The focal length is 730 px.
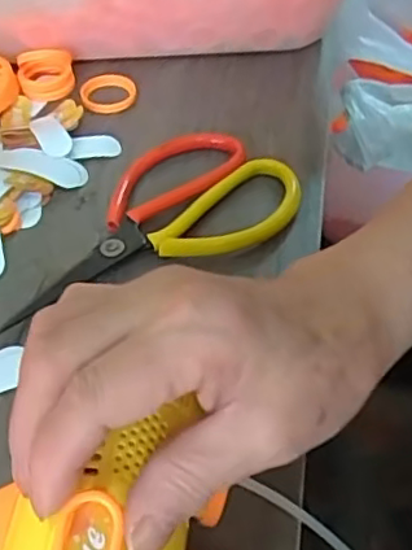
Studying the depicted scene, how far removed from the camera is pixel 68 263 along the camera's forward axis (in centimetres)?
36.1

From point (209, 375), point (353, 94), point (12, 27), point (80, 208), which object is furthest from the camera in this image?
point (353, 94)

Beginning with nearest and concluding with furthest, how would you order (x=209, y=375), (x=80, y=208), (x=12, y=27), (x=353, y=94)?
(x=209, y=375), (x=80, y=208), (x=12, y=27), (x=353, y=94)

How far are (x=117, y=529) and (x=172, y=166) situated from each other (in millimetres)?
246

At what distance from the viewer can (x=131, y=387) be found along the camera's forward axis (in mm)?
200

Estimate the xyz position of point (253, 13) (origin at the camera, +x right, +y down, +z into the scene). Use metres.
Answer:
(0.028, -0.160, 0.446)

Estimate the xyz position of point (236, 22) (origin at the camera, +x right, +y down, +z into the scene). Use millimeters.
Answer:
(18, -158, 454)

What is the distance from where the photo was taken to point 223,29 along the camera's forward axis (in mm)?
459

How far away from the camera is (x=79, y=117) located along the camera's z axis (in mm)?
427

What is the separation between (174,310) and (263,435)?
0.044 metres

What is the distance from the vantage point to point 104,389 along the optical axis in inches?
7.83

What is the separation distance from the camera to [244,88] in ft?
1.517

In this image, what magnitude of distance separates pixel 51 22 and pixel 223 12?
108 millimetres

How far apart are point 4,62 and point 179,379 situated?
1.038ft

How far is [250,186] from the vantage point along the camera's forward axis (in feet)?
1.306

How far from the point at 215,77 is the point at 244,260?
0.162 m

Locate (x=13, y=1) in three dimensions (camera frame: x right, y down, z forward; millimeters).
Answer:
(-117, -165, 429)

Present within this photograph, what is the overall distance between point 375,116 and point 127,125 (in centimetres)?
17.6

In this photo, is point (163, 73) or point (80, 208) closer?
point (80, 208)

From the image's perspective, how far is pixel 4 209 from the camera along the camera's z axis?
1.240 ft

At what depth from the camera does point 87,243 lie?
371 mm

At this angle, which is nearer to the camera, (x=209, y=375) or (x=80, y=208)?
(x=209, y=375)
